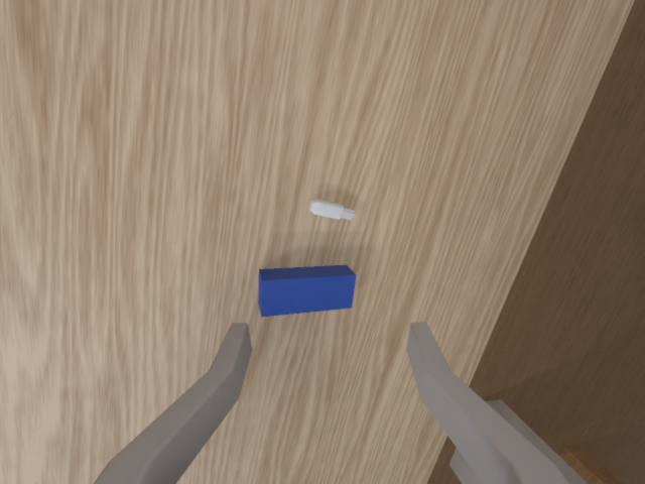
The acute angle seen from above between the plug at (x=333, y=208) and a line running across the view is 17°.
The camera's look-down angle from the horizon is 63°.
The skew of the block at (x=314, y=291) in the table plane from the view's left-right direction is 5°.
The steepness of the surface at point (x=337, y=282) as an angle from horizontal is 0°.
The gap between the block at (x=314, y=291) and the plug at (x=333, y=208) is 2.3 inches.
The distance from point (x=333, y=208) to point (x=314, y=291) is 3.7 inches.
